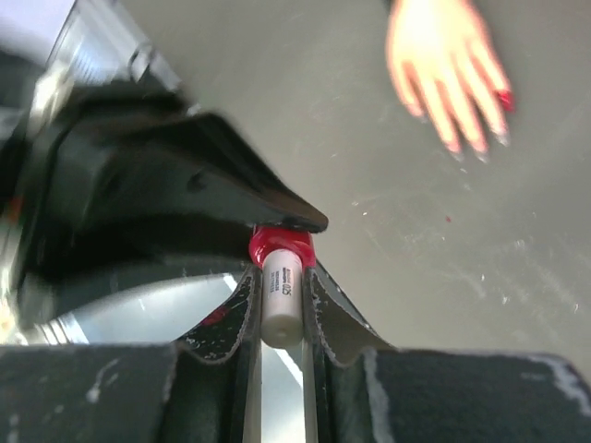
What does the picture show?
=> A small red and white object is held between black gripper parts above a grey surface, with a hand with painted nails at the top right.
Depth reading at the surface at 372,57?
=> 39.8 centimeters
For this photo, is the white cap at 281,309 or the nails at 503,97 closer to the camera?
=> The white cap
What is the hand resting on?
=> The hand is resting on a grey surface.
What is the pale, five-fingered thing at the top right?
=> Hand
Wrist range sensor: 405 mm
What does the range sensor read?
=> 405 mm
